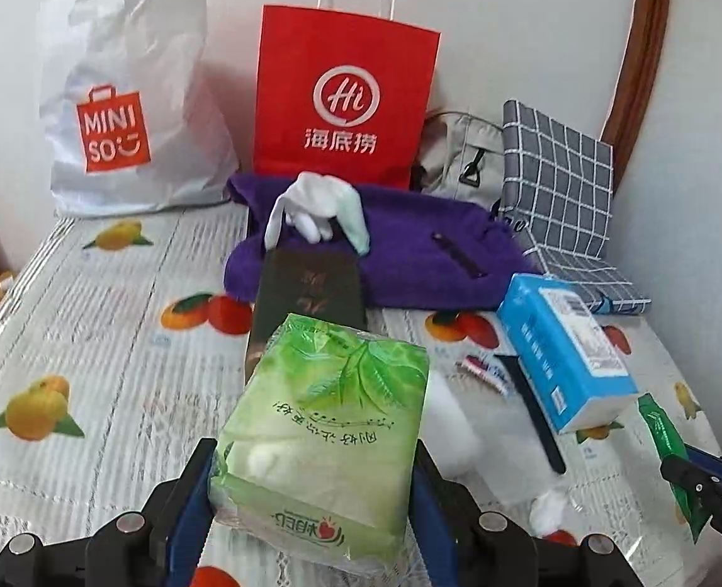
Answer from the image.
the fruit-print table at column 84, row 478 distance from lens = 18 cm
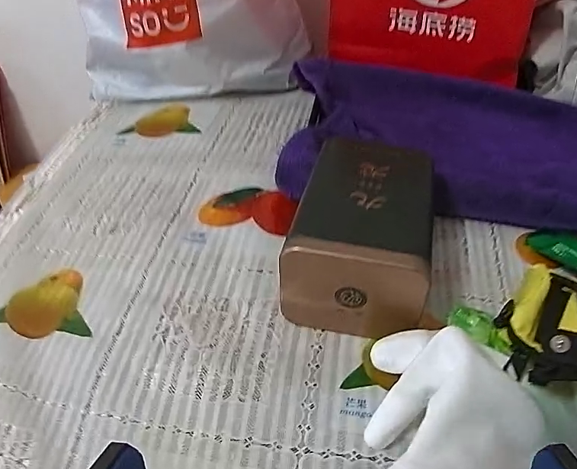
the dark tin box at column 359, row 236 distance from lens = 25 cm
